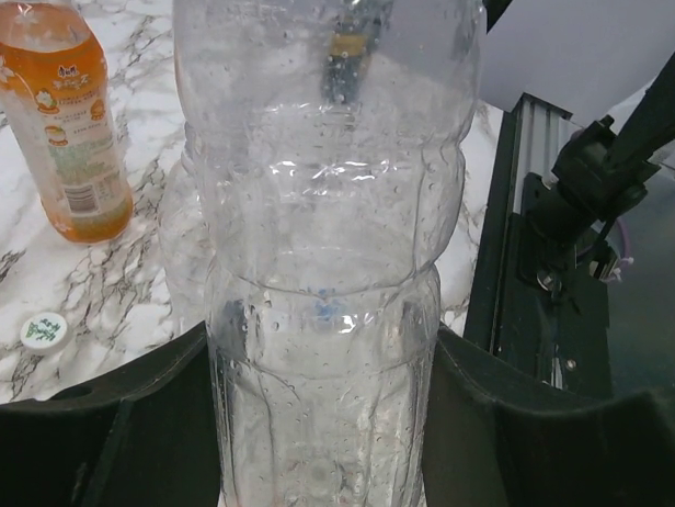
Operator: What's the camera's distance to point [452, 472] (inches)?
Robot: about 3.2in
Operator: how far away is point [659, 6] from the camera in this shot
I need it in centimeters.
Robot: about 58.4cm
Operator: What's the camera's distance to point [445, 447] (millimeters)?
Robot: about 87mm
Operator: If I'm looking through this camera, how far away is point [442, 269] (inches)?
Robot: about 17.9in
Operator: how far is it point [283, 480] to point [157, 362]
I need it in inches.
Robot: about 1.5in
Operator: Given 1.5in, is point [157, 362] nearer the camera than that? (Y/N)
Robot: N
